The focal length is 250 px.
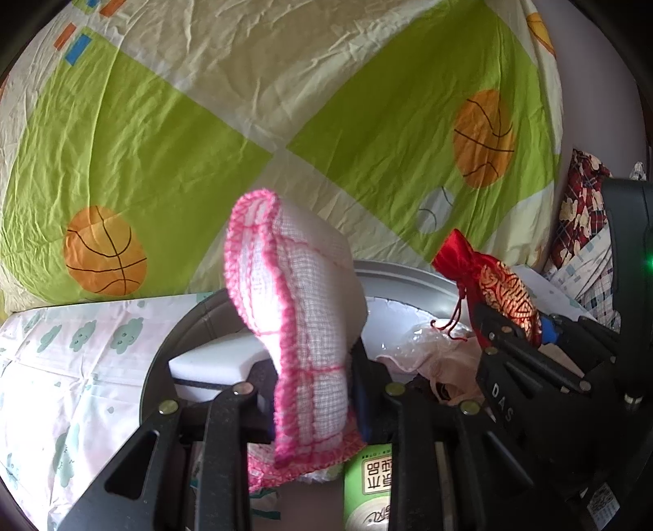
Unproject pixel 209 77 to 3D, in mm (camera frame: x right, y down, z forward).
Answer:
(-107, -196, 166)

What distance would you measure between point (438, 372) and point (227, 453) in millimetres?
141

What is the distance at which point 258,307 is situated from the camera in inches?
3.19

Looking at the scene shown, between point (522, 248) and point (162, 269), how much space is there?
0.60 m

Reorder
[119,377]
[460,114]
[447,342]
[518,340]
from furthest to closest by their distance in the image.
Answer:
[460,114] > [119,377] > [447,342] > [518,340]

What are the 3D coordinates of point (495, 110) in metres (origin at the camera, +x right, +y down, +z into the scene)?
(0.261, -0.250, 0.236)

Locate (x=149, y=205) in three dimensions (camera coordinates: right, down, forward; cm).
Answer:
(-18.8, -8.2, 22.1)

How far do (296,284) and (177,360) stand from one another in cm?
11.0

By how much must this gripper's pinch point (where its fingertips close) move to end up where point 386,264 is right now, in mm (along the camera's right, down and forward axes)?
(69, -50, 116)

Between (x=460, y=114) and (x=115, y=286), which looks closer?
(x=460, y=114)

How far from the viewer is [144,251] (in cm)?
25.5

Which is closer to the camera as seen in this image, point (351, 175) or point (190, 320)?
point (190, 320)

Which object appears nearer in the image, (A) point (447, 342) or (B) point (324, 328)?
(B) point (324, 328)

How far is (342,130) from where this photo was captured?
240 mm

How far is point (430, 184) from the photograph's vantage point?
0.29 meters

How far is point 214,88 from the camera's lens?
174 mm

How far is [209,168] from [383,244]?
0.785 ft

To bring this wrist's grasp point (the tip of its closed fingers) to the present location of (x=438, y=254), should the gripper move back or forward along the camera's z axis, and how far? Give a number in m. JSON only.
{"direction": "forward", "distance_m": 0.047}

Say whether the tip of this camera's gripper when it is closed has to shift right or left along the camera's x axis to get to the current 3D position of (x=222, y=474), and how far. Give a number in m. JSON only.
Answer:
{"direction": "left", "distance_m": 0.022}

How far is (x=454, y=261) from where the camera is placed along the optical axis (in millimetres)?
167

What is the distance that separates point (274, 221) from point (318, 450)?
0.266ft

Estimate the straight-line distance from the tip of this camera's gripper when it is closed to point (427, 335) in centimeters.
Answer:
9.5

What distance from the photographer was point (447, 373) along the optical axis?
140mm

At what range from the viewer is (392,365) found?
0.17 m

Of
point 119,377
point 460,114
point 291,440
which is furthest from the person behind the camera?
point 460,114

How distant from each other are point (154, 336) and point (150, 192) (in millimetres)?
164

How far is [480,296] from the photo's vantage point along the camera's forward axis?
0.15 metres
